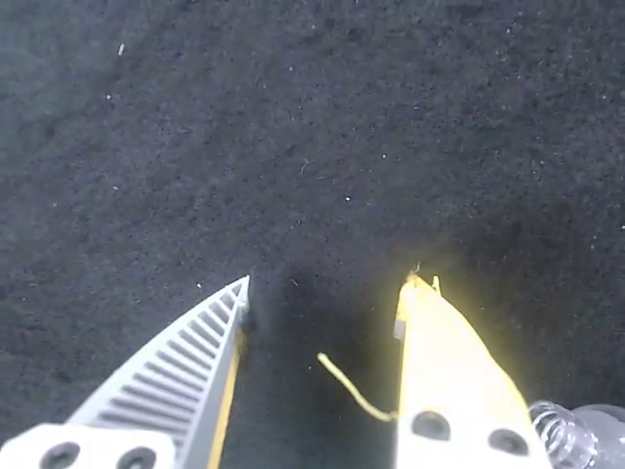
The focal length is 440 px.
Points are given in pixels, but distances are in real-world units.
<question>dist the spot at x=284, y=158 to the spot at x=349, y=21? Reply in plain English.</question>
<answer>Around 1.9 in.</answer>
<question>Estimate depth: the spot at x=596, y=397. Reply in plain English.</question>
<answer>Looks like 6.3 in.</answer>
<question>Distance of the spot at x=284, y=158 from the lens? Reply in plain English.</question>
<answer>The depth is 5.7 in.</answer>
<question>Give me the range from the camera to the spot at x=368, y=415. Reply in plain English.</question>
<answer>Depth: 6.1 in.</answer>
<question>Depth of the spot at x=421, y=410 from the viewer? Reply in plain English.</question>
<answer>I'd estimate 3.1 in.</answer>
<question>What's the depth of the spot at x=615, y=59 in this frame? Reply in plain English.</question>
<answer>The spot at x=615, y=59 sits about 5.8 in away.</answer>
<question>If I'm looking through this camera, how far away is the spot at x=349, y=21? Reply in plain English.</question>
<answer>The depth is 5.6 in.</answer>
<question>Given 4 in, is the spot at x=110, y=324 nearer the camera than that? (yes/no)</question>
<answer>No</answer>
